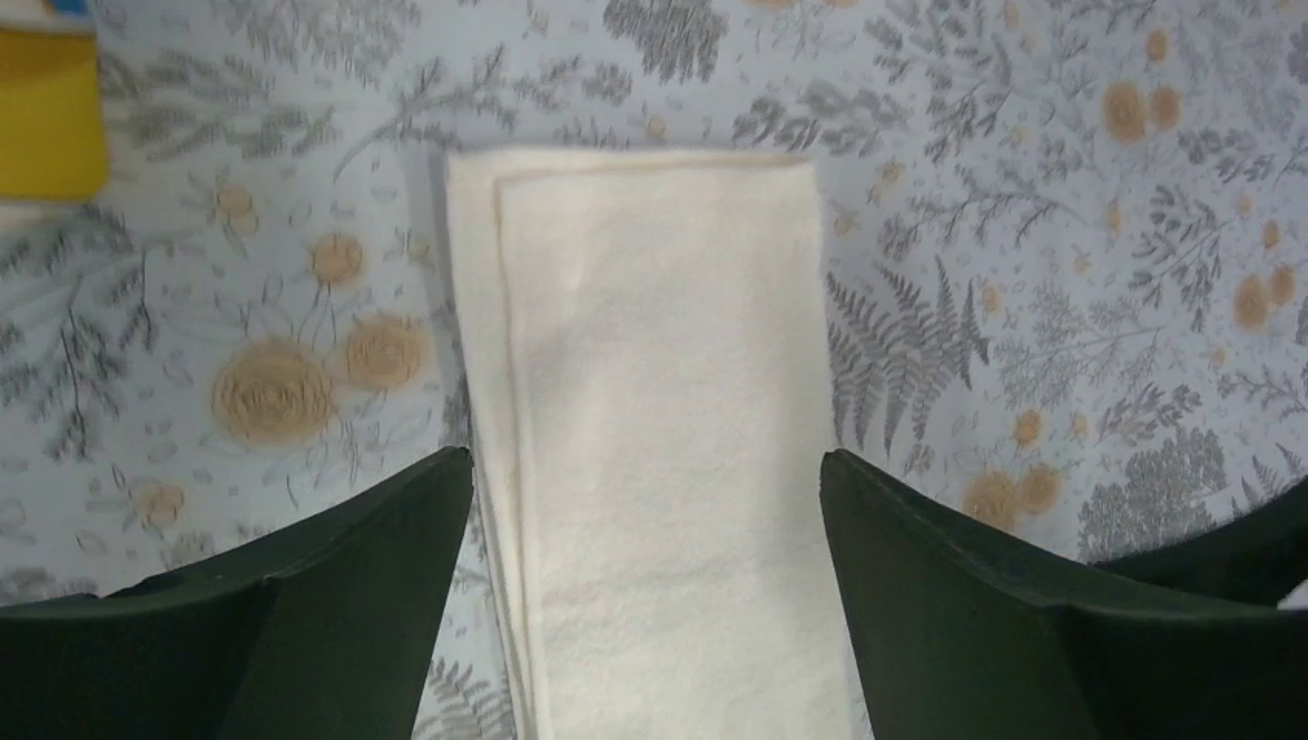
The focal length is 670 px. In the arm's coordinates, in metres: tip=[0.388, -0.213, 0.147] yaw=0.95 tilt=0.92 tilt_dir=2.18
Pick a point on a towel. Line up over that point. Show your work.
Towel: pixel (633, 258)
Going straight down, the gripper lands at: (519, 416)
Gap right in the image: about 0.051 m
Gap up in the image: about 0.068 m
Image right, in the arm's axes = (cos(yaw), sin(yaw)) = (cos(0.95), sin(0.95)) = (0.582, 0.813)
Image up, in the arm's axes = (-sin(yaw), cos(yaw)) = (-0.813, 0.582)
Move = gap right * image right + gap up * image up = 0.051 * (0.582, 0.813) + 0.068 * (-0.813, 0.582) = (-0.026, 0.081) m
New position = tip + move = (0.388, -0.213) + (-0.026, 0.081) = (0.362, -0.132) m
Distance to move = sqrt((-0.026)^2 + 0.081^2) = 0.085 m
Lined up to begin with (within 0.02 m)? 0.085 >= 0.02, so no
